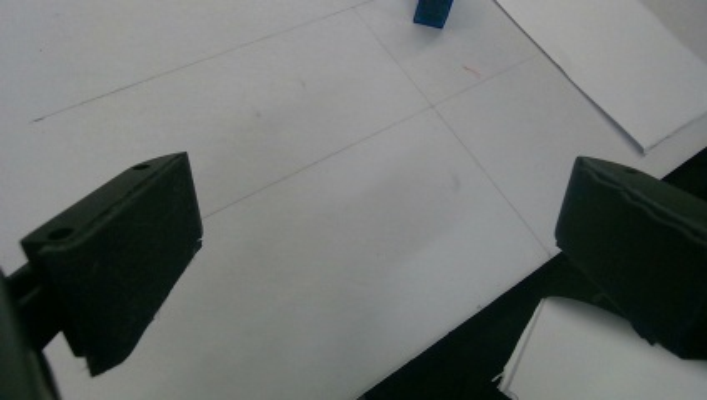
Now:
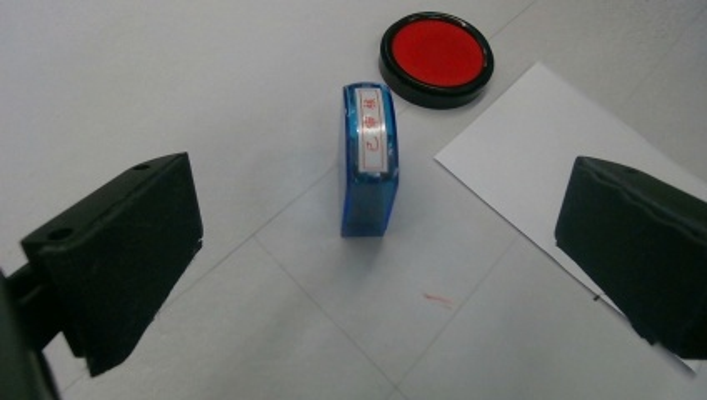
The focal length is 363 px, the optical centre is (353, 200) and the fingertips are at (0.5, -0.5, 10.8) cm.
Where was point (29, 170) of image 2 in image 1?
out of view
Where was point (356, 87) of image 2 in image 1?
out of view
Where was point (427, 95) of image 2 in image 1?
out of view
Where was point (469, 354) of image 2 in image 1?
[486, 103]
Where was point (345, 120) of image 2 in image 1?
out of view
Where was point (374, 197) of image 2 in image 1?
out of view
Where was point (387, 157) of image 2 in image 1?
out of view
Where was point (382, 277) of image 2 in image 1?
[436, 50]
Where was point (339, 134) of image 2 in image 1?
out of view
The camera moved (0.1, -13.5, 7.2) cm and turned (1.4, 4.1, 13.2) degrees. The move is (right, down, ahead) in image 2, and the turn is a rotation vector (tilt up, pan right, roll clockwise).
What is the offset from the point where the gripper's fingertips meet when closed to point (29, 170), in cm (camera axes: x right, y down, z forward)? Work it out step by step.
Same point in image 1: out of view, so can't triangulate
Depth ~ 17.8 cm
Right of the camera ~ -16.1 cm
Down from the camera ~ -1.5 cm
Offset = (right, down, depth) - fingertips = (-16.1, -1.5, 17.8) - (0.5, -0.5, 10.8) = (-16.6, -1.0, 7.0) cm
If I closed now, would that point be between the fingertips? no
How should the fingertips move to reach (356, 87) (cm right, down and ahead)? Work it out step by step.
Same point in image 1: out of view, so can't triangulate
Depth ~ 14.4 cm
Right of the camera = (x - centre x) * depth / focal length = (356 - 353) * 14.4 / 363 = 0.1 cm
Down from the camera = (y - centre y) * depth / focal length = (87 - 200) * 14.4 / 363 = -4.5 cm
Offset = (right, down, depth) - fingertips = (0.1, -4.5, 14.4) - (0.5, -0.5, 10.8) = (-0.4, -4.0, 3.6) cm
If I closed now, would that point be between the fingertips? no
